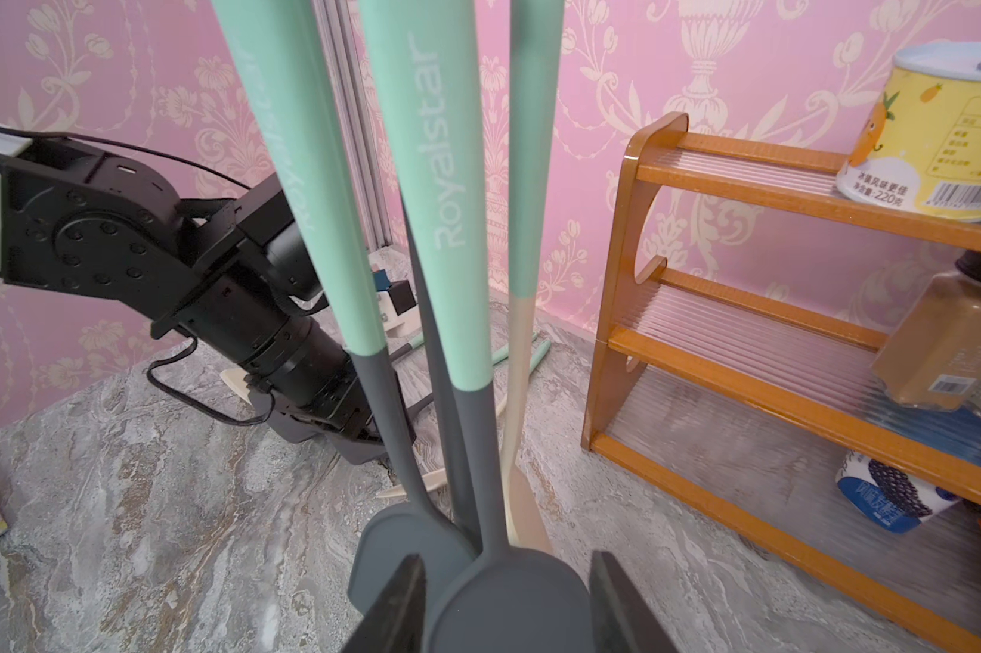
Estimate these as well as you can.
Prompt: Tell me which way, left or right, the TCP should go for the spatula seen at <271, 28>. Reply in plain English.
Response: The lateral correction needed for the spatula seen at <271, 28> is to the left.

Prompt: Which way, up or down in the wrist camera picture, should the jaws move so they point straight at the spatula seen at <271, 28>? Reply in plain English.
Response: In the camera picture, the vertical way to aim at the spatula seen at <271, 28> is up.

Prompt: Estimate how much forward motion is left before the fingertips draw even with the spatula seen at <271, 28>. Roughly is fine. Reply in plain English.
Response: The gripper's remaining advance to be level with the spatula seen at <271, 28> is 2 centimeters.

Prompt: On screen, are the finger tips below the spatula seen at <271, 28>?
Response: Yes.

